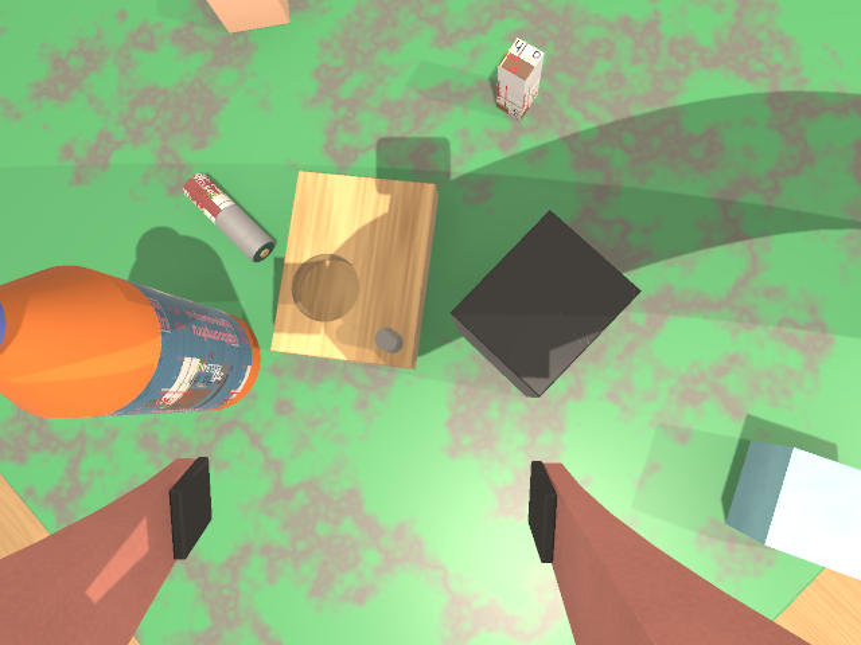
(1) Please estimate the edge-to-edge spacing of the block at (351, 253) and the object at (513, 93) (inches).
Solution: 3
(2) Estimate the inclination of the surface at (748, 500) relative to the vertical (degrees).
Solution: 0
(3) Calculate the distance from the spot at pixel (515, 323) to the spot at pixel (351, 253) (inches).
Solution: 5
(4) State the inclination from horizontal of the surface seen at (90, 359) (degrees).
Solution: 66
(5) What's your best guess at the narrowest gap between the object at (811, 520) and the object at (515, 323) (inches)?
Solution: 4
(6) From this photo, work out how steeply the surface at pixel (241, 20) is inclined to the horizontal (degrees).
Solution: 90
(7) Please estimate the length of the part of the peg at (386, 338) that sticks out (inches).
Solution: 1
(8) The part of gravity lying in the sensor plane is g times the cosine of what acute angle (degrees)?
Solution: 82
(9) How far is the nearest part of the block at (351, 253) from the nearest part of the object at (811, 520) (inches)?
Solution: 8
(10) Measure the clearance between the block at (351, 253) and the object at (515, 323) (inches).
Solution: 1
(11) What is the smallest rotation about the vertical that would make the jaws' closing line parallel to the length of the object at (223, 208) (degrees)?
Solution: 43
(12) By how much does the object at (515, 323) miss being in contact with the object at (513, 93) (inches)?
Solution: 3
